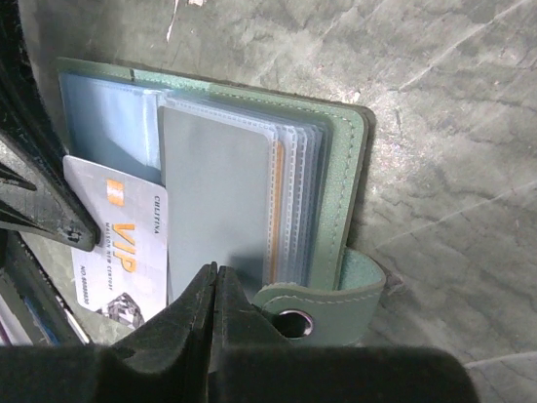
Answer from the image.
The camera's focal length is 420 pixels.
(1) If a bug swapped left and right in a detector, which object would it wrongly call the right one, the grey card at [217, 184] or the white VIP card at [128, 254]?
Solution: the white VIP card
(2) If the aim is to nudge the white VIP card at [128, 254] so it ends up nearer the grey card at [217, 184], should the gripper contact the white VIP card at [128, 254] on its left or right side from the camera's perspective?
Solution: left
